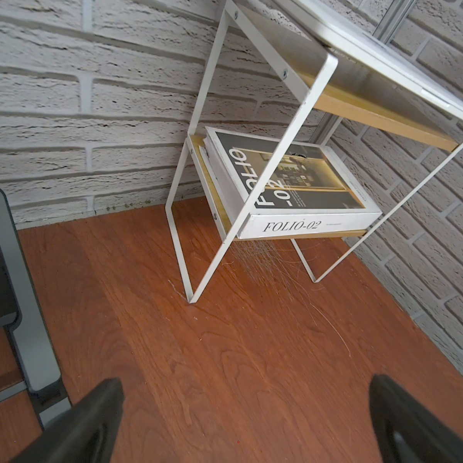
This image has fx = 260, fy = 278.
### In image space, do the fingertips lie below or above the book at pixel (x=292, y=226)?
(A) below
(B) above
A

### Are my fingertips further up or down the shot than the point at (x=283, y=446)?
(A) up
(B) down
A

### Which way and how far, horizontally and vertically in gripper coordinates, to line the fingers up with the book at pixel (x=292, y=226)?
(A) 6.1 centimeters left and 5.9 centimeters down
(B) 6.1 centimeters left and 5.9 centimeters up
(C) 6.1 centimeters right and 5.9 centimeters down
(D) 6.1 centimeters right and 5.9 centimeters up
C

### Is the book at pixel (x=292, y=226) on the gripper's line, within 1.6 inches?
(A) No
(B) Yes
A

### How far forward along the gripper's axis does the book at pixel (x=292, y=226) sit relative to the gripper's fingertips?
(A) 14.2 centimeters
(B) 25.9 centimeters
B

